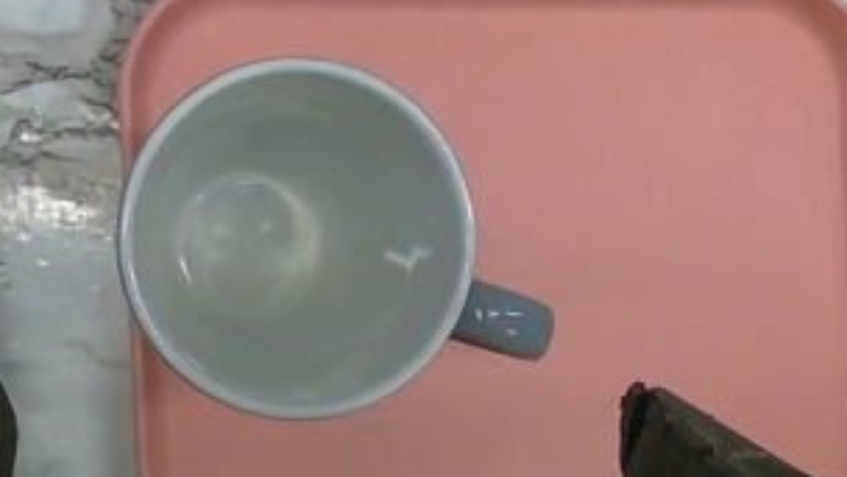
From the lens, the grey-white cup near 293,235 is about 28.9 centimetres away.
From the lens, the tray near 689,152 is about 31.9 centimetres away.
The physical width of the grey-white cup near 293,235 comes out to 6.8 centimetres.
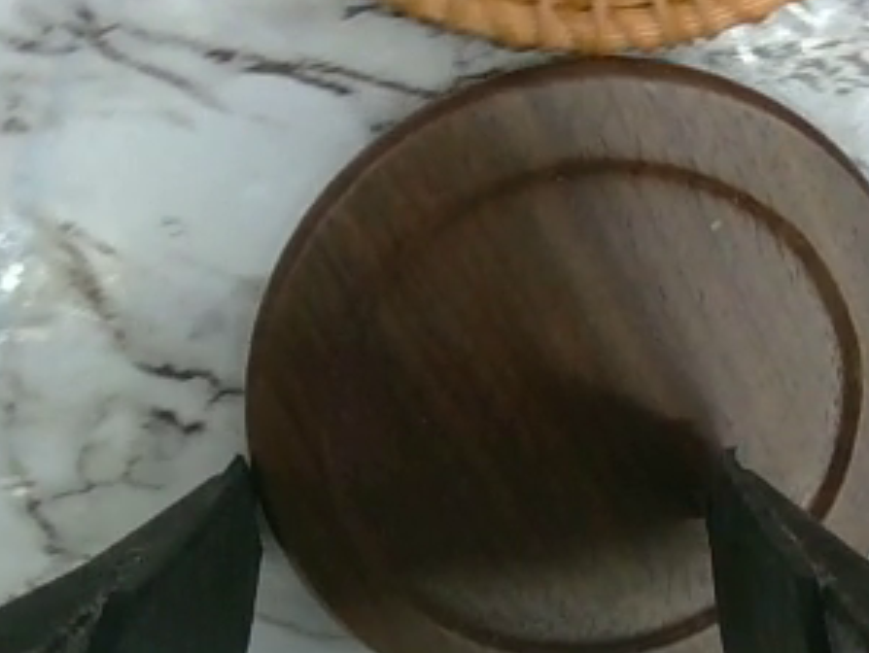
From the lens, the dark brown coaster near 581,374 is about 14.5 centimetres away.
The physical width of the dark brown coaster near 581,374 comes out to 8.8 centimetres.
